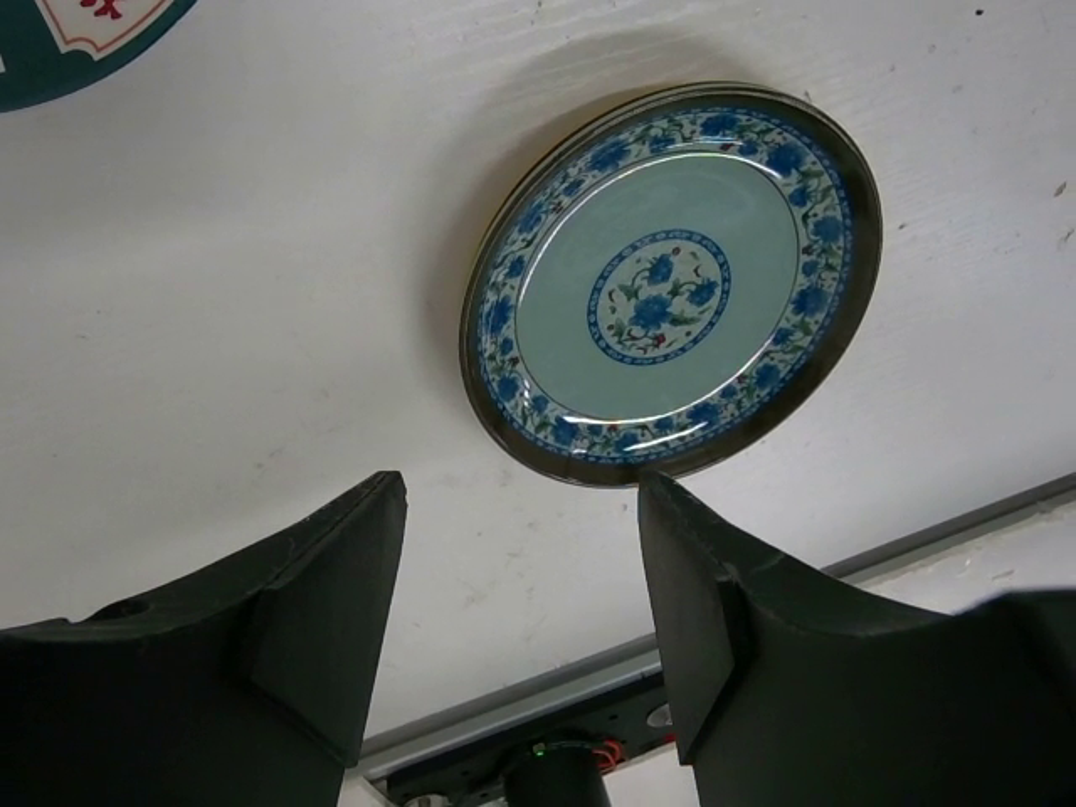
- depth check: the teal plate @ (61, 46) vs the small patterned plate @ (678, 269), which is farther
Format: JSON
- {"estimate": "small patterned plate"}
- Tell me if the small patterned plate @ (678, 269) would slide into a 6 cm opening without touching the sides. Format: JSON
- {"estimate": false}
